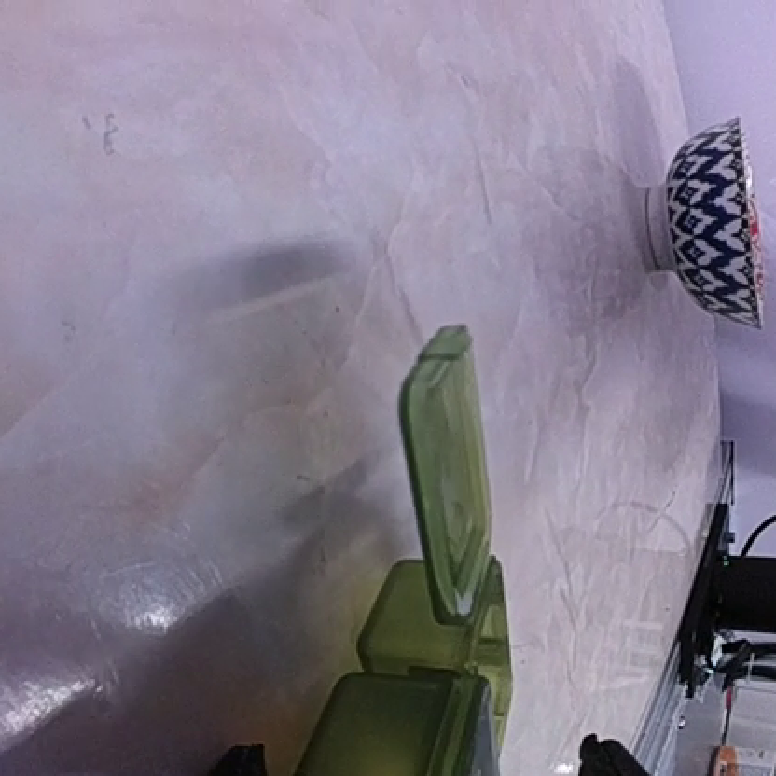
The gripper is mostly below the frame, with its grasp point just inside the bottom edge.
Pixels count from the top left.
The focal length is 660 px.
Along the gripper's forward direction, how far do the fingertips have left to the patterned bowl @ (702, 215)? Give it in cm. approximately 24 cm
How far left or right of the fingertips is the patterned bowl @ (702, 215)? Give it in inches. right by 5 in
